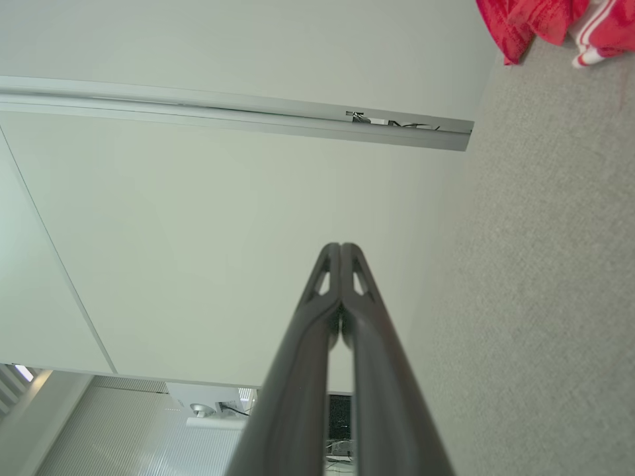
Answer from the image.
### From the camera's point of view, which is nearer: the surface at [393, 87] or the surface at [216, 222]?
the surface at [393, 87]

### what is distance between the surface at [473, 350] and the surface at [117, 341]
117.5 centimeters

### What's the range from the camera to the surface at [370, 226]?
78.0 centimeters

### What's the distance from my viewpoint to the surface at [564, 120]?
19.1 centimeters

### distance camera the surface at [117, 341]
111.0 centimeters

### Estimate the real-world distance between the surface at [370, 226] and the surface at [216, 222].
37.5 centimeters

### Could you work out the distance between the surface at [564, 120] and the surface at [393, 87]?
45.8 centimeters

